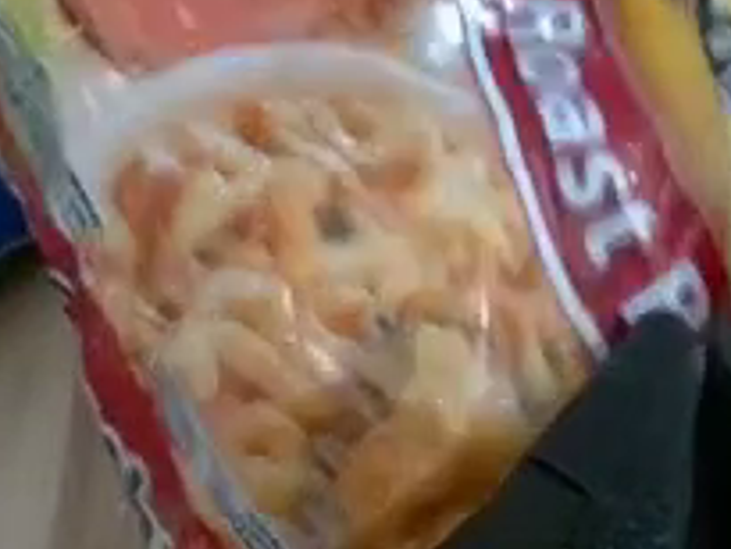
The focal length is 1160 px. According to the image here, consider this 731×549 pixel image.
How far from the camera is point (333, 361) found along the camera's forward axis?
0.09 metres

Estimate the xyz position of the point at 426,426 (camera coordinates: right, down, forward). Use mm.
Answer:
(5, 11, 90)

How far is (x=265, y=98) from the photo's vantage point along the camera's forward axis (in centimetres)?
10.6

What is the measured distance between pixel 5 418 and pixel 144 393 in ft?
0.16

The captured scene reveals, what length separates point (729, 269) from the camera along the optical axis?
3.77 inches

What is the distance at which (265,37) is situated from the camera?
109 mm

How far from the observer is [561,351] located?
92 mm

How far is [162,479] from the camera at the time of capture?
9.9 cm

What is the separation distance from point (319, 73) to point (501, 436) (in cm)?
3.8

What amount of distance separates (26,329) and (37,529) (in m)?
0.03

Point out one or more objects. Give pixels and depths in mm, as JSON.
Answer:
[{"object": "red-and-yellow packet", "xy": [540, 222], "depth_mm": 98}]

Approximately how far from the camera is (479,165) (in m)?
0.10

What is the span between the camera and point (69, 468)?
0.14m

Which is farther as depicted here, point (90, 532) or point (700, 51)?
point (90, 532)

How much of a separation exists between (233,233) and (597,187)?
0.100ft

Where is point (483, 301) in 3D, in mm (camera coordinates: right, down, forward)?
(10, 2, 94)

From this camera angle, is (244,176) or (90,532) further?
(90,532)
